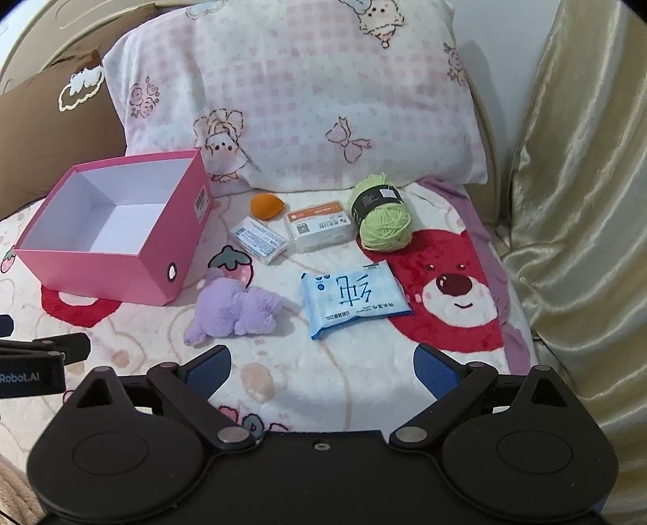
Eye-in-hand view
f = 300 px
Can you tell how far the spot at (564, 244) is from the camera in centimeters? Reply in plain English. Estimated at 55.1 centimeters.
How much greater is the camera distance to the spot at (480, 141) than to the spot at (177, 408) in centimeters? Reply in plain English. 39.8 centimeters.
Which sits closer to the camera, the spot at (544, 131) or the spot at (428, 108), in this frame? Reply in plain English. The spot at (428, 108) is closer to the camera.
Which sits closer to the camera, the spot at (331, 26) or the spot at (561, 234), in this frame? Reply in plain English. It looks like the spot at (331, 26) is nearer.
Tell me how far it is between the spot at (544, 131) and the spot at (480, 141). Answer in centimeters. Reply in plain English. Best guess: 29.9 centimeters.
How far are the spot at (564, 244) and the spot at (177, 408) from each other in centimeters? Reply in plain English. That's roughly 79.9 centimeters.
